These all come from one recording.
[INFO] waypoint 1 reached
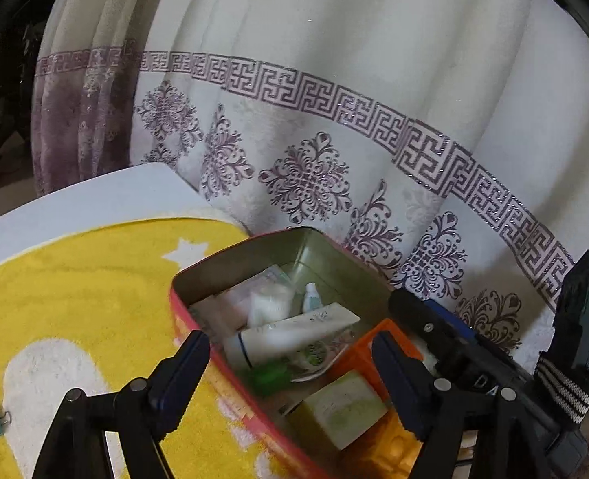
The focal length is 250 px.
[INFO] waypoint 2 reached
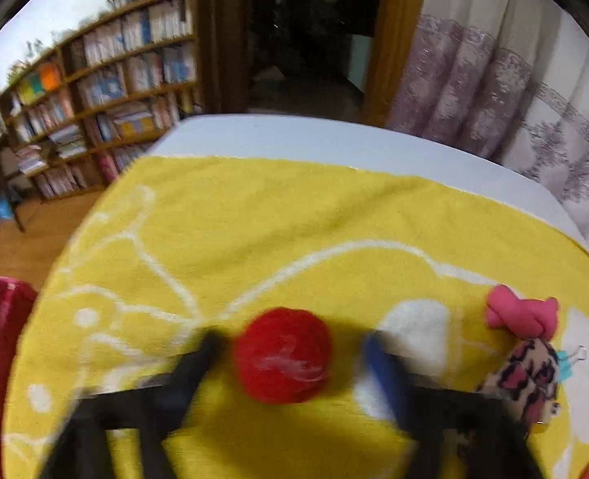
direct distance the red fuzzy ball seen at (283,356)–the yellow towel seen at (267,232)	0.100 m
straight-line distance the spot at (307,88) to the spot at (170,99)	2.131 m
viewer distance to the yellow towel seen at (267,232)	0.164 m
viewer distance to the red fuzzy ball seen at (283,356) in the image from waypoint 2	0.075 m
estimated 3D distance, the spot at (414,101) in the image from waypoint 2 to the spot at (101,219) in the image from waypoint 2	0.678 m
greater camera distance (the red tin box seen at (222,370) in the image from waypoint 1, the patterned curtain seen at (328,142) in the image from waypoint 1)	The patterned curtain
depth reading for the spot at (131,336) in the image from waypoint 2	0.106 m
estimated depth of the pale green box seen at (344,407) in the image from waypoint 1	0.137 m
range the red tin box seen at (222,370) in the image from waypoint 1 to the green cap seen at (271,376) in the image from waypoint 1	0.044 m
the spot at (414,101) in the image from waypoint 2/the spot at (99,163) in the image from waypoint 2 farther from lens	The spot at (99,163) in the image from waypoint 2
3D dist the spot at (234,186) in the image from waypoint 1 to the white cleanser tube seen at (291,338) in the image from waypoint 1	0.232 m
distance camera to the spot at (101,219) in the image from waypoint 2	0.168 m
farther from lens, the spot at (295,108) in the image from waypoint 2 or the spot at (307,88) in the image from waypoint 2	The spot at (307,88) in the image from waypoint 2
